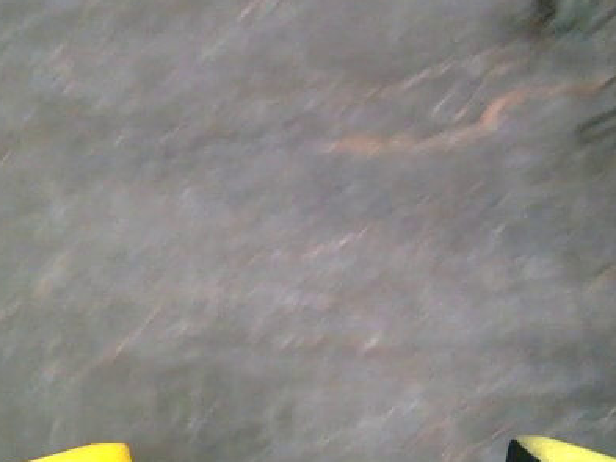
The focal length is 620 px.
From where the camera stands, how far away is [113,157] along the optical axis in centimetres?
30.3

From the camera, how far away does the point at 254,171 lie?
0.31m

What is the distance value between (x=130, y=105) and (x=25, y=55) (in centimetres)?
5.7

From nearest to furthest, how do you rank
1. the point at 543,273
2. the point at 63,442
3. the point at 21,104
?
the point at 63,442
the point at 21,104
the point at 543,273

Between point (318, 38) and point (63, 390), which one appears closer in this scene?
point (63, 390)

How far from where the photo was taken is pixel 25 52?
306 mm

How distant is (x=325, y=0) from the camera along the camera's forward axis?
335mm

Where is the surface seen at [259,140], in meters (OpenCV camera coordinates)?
(-0.025, -0.046, 0.315)

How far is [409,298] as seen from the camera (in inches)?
12.27

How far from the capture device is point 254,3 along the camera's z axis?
0.33 meters

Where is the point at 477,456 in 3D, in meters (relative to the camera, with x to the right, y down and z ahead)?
(0.084, 0.112, 0.302)

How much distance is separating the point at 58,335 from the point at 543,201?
0.26 meters

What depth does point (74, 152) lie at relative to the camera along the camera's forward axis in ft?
0.99

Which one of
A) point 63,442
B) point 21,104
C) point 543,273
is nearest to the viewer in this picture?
point 63,442

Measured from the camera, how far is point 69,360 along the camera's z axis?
283 mm

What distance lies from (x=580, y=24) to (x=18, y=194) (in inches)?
12.25

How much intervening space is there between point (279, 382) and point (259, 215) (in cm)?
8.3

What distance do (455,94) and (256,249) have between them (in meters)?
0.14

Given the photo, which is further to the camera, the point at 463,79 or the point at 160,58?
the point at 463,79

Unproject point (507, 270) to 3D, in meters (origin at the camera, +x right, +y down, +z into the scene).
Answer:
(0.104, 0.021, 0.322)

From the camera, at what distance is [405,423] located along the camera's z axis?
30.0cm

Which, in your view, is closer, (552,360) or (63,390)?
(63,390)

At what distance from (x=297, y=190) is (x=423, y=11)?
0.414 ft
